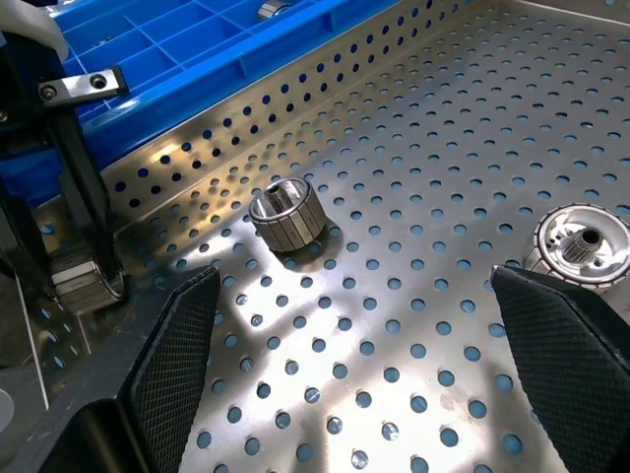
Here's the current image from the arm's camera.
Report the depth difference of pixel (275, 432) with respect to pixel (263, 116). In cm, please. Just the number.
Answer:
-10.7
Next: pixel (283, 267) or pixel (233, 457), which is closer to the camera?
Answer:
pixel (233, 457)
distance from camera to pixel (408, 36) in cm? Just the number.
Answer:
29.7
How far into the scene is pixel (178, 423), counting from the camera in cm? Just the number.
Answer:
7.2
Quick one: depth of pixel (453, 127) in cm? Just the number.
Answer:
24.2
